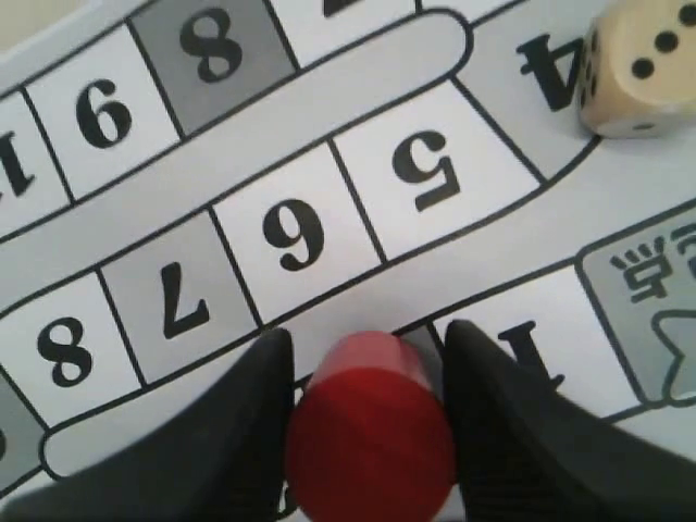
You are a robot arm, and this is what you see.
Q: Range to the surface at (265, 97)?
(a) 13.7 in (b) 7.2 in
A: b
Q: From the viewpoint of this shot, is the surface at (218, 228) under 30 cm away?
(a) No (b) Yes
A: b
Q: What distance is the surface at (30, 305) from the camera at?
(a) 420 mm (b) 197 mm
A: b
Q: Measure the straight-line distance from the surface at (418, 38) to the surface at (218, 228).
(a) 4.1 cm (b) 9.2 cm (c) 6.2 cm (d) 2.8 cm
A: b
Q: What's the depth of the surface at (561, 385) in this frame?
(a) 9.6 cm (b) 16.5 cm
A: b
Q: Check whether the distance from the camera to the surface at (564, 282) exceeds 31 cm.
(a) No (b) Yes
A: a
